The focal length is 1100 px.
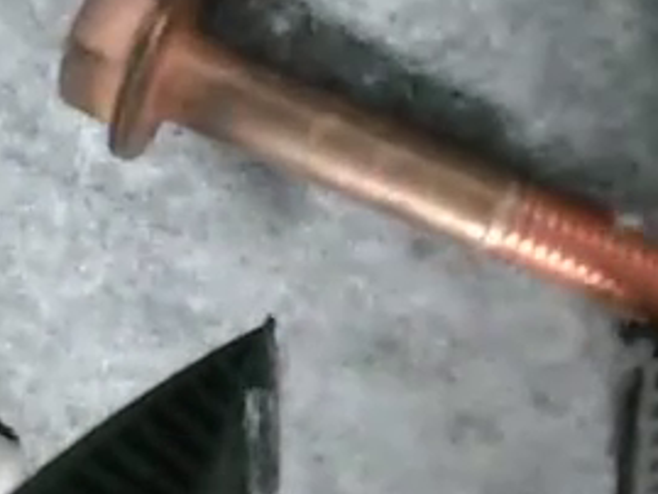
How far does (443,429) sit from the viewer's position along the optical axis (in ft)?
0.476

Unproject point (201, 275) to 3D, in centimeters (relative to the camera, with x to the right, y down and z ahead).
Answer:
(-1.7, 0.4, 14.5)

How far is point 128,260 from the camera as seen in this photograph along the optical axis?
0.486ft

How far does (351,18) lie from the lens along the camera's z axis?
4.61 inches

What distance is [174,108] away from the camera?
12.0 cm

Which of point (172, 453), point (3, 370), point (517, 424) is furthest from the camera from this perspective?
point (3, 370)

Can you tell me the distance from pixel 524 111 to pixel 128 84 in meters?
0.042

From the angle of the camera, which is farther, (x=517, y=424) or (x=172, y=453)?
(x=517, y=424)

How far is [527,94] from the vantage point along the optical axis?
11.5 centimetres

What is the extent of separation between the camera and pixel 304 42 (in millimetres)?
120

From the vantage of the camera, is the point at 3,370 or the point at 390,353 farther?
the point at 3,370

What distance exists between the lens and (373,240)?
5.21 inches

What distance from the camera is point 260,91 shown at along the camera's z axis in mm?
118

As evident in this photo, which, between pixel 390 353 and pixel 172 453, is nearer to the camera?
pixel 172 453

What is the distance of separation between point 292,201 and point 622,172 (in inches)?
1.55

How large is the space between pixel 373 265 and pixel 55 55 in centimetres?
4.7

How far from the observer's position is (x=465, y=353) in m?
0.137

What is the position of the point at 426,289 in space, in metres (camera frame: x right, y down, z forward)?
(0.012, 0.005, 0.134)

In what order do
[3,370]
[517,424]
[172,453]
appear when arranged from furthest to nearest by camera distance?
1. [3,370]
2. [517,424]
3. [172,453]

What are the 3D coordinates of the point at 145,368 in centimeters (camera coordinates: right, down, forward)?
(-2.6, 1.7, 15.9)

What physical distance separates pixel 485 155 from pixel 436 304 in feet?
0.074

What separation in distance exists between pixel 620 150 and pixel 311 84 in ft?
0.112

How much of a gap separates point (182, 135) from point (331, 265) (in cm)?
2.4
